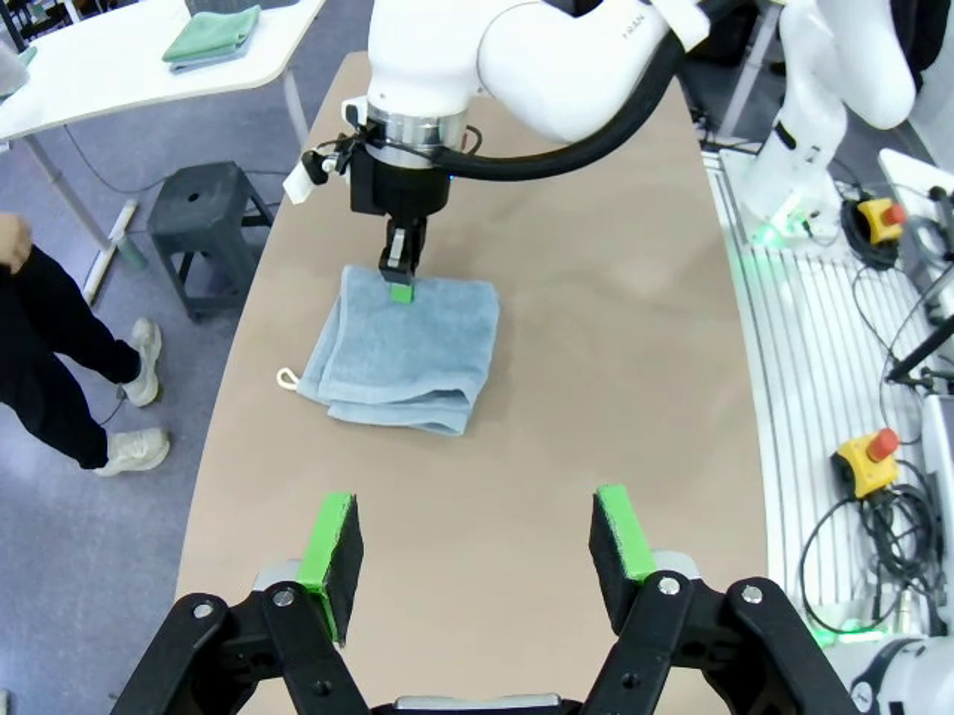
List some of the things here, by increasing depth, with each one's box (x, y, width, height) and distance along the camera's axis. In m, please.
1. blue towel: [297, 265, 202, 170], 0.571 m
2. white table: [704, 150, 217, 473], 0.734 m
3. green towel: [162, 6, 99, 58], 0.872 m
4. white table: [878, 149, 76, 170], 0.890 m
5. white table: [0, 0, 325, 298], 0.939 m
6. gray plastic stool: [148, 162, 125, 158], 1.315 m
7. white shoe: [95, 428, 75, 49], 1.332 m
8. white shoe: [122, 317, 40, 91], 1.487 m

